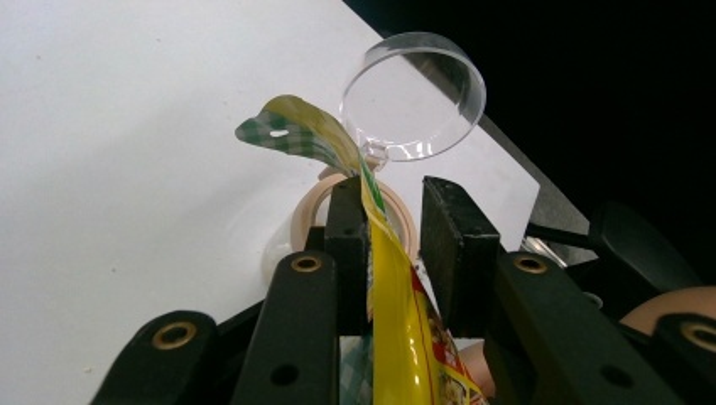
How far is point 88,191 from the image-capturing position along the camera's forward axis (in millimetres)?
245

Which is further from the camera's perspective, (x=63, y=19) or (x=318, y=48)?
(x=318, y=48)

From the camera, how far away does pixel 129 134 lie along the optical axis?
27.1 cm

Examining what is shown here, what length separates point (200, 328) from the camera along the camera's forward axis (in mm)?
61

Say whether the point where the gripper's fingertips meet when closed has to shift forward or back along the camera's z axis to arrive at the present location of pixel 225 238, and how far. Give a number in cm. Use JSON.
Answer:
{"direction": "forward", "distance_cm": 16.2}

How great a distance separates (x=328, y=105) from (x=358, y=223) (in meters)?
0.305

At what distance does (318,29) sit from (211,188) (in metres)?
0.227

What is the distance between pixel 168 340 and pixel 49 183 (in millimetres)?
247

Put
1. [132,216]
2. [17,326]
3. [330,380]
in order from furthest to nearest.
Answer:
[132,216]
[17,326]
[330,380]

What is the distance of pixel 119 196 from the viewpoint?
25.2 cm

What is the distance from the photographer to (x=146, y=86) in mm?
290

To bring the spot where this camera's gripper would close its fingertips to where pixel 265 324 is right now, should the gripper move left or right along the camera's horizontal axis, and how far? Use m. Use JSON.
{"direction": "left", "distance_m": 0.025}

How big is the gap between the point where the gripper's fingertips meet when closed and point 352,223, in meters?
0.029

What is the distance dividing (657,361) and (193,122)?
31.4cm

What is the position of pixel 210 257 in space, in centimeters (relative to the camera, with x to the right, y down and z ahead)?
(-10.7, 3.9, 26.4)

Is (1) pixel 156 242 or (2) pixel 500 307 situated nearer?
(2) pixel 500 307

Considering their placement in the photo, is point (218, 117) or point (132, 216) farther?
point (218, 117)

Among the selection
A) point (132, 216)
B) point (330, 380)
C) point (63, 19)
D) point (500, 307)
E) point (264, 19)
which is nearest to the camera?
point (330, 380)

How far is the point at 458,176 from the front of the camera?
414 mm

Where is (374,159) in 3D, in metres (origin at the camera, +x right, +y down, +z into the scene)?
(0.010, -0.028, 0.233)

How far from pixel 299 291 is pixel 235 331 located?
16 millimetres

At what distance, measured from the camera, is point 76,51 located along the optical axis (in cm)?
27.7

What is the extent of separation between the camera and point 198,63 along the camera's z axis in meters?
0.320

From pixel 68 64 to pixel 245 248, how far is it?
18.9 centimetres

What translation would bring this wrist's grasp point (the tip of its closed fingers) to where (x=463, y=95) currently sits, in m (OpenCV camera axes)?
(0.051, -0.064, 0.100)

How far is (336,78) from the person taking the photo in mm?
389

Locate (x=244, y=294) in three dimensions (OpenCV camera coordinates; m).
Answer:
(-0.082, 0.066, 0.264)
